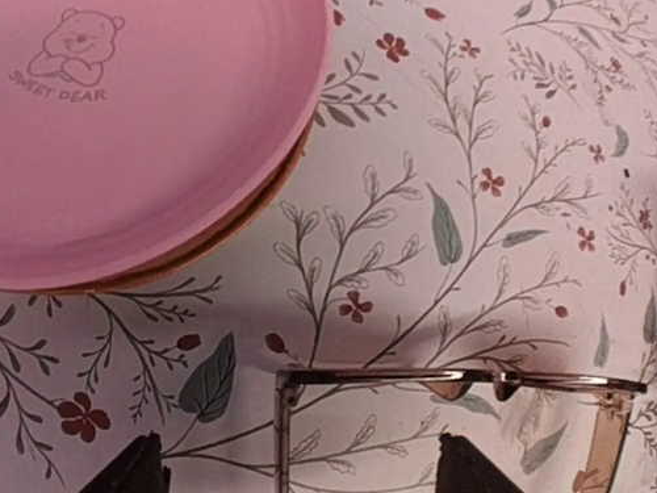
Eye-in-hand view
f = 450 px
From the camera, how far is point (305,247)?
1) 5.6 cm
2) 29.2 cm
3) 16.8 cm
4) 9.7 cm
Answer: 3
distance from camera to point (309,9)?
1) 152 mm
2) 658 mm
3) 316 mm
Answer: 1
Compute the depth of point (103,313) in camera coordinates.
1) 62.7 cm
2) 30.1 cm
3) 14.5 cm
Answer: 3
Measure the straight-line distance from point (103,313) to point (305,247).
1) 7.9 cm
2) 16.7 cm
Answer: 1
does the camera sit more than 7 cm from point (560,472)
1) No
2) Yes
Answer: 2
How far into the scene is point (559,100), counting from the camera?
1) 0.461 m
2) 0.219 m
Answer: 2
